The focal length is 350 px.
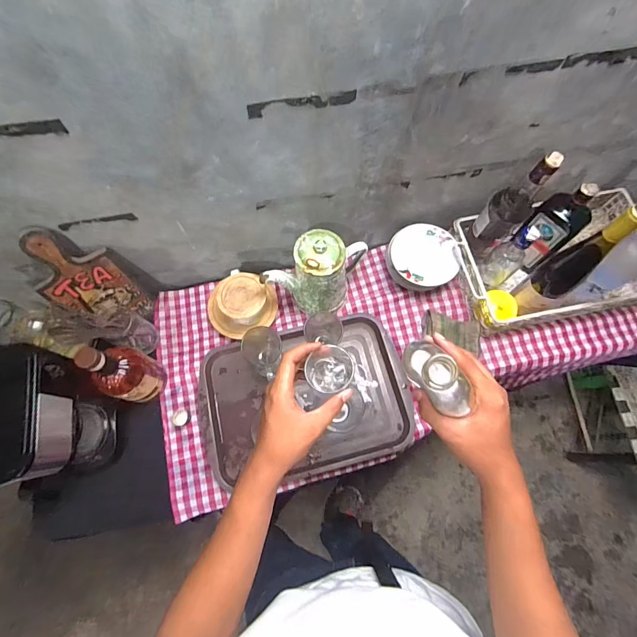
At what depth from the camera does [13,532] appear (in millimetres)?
1272

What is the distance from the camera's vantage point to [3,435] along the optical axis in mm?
597

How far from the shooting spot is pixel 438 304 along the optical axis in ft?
2.579

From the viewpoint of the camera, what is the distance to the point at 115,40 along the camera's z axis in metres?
0.357

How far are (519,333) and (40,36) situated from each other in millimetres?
887

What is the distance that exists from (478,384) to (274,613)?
0.316 m

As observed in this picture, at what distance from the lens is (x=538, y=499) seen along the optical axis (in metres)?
1.411

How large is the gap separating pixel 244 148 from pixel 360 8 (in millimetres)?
226

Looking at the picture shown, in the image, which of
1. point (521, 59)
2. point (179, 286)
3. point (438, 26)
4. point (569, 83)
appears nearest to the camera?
point (438, 26)

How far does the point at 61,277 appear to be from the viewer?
2.082ft

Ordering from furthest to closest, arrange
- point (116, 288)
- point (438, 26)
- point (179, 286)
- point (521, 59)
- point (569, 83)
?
point (179, 286) → point (116, 288) → point (569, 83) → point (521, 59) → point (438, 26)

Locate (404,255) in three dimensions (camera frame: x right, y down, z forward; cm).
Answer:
(18.9, -13.9, 76.6)

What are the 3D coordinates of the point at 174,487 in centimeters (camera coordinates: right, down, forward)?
(-28.6, 33.6, 68.9)

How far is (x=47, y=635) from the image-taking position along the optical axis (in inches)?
46.95

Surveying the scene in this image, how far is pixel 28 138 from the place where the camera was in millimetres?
439

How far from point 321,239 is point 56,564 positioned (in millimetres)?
1503

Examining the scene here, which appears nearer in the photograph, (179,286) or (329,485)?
(179,286)

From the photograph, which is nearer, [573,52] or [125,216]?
[573,52]

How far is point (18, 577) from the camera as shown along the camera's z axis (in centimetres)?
121.2

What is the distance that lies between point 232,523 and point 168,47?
0.513m

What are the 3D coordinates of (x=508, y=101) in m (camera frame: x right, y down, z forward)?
(0.293, -0.335, 0.535)

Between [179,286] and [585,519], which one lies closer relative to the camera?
[179,286]

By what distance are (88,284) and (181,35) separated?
0.494 metres
